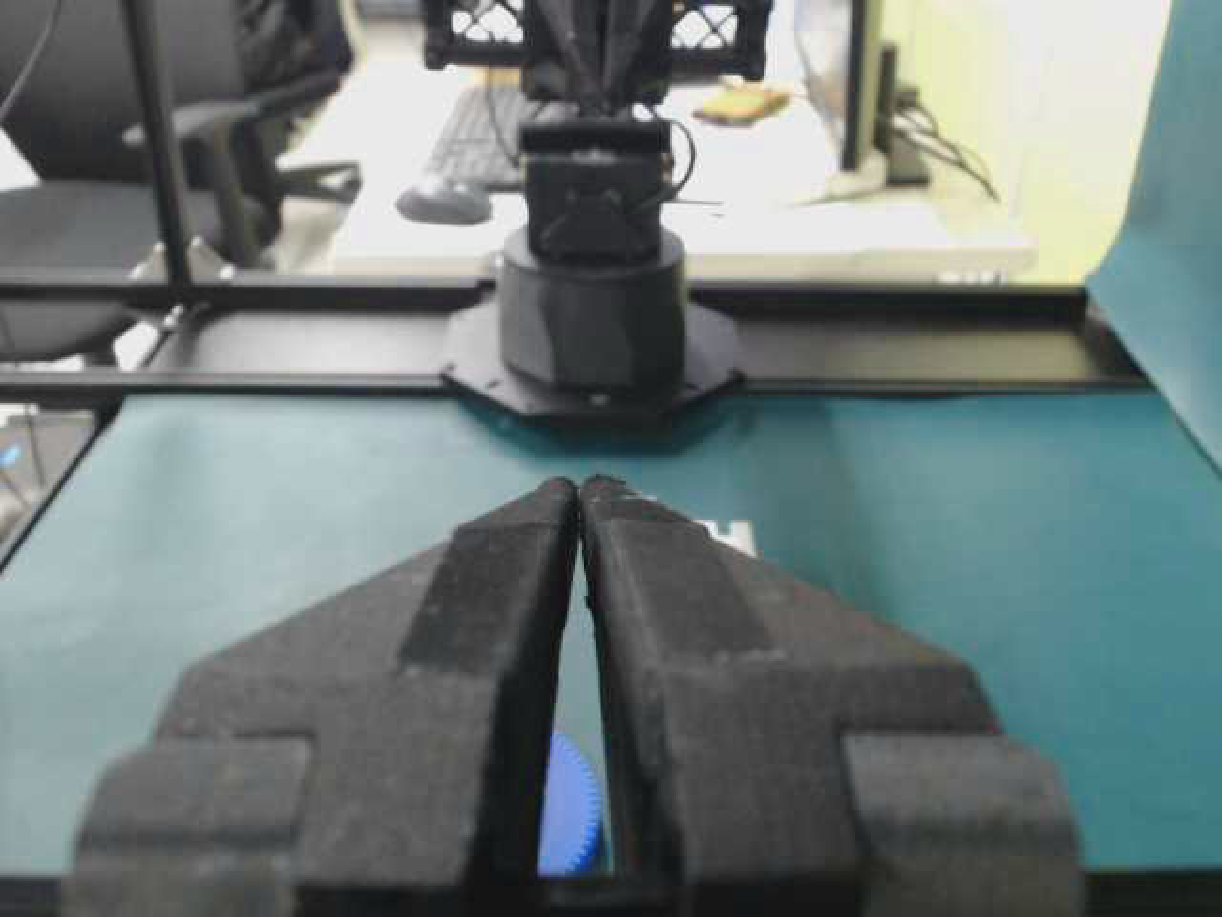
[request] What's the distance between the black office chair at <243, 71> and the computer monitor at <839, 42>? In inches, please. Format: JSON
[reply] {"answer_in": 37.4}
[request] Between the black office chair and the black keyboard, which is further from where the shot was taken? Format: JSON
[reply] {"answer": "black office chair"}
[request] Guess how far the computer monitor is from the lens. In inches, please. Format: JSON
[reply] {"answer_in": 45.5}
